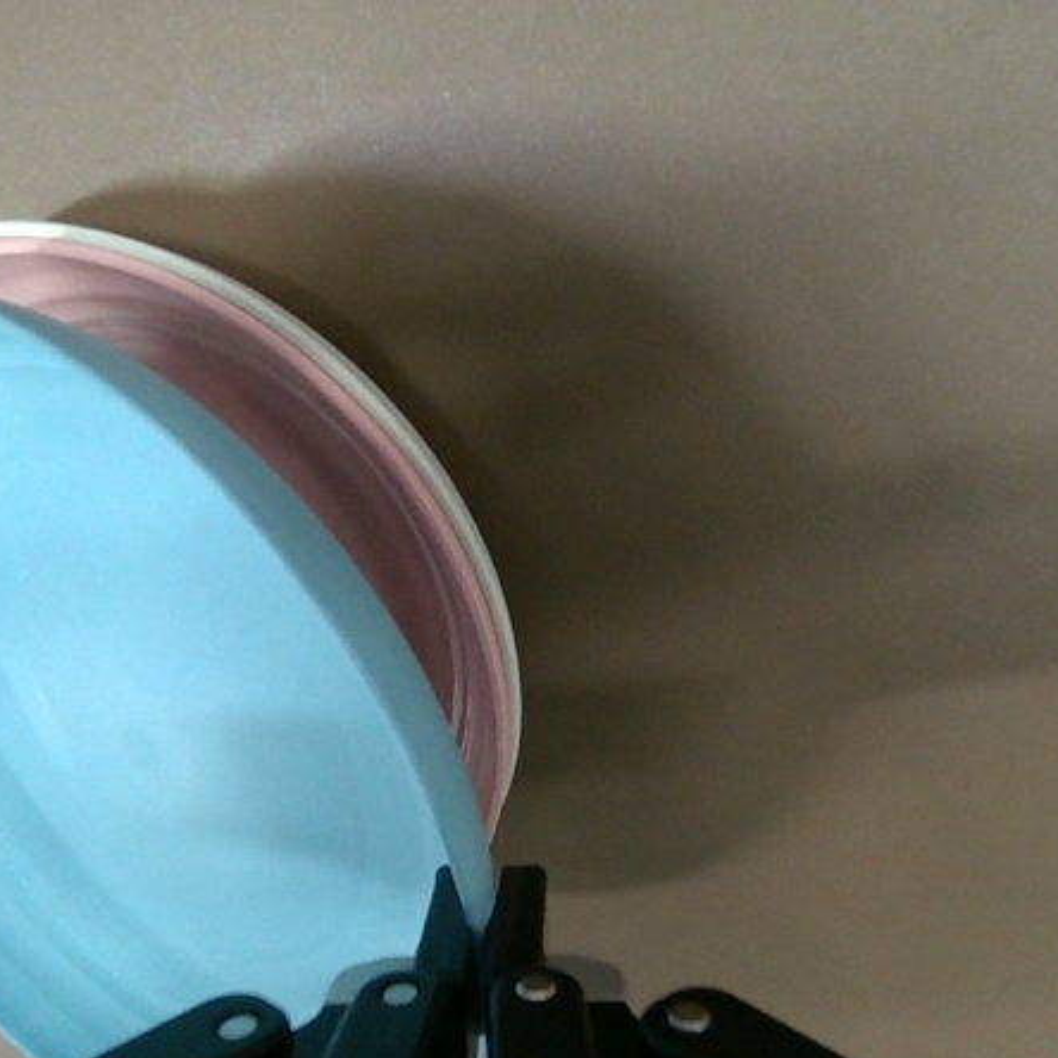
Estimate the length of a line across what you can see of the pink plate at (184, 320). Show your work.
Physical span: about 13.7 cm
Opposite edges: (5, 222), (519, 684)
Span in pixels = sqrt((519 - 5)^2 + (684 - 222)^2) = 691 px
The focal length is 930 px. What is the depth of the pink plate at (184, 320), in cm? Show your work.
Distance = focal length * physical span / span in pixels = 930 * 13.7 / 691 = 18.4 cm
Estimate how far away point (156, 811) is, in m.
0.202
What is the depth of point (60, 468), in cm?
16.7
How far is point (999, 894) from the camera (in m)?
0.224
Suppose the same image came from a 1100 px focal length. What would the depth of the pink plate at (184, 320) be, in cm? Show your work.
Distance = focal length * physical span / span in pixels = 1100 * 13.7 / 691 = 21.8 cm
